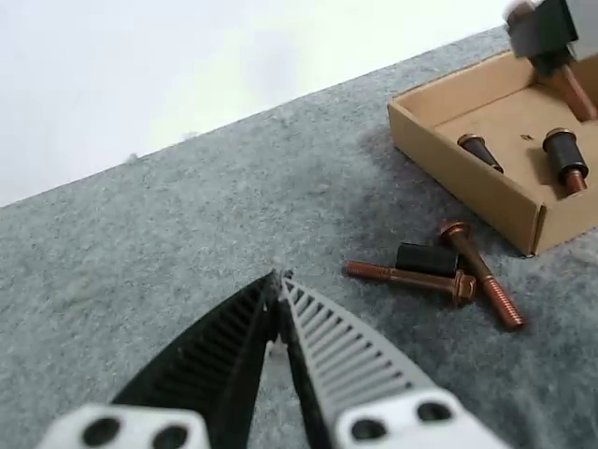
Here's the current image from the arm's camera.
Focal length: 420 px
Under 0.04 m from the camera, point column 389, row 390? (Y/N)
N

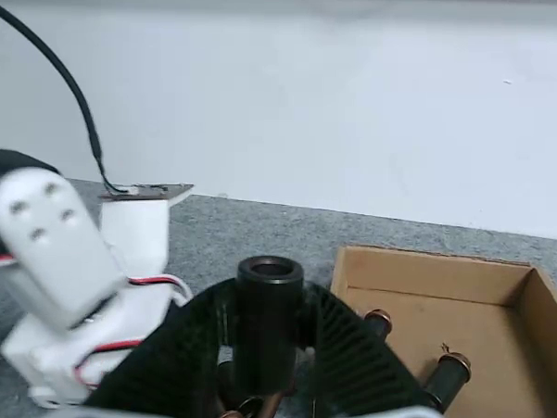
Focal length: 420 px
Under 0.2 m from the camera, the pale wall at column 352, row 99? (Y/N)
N

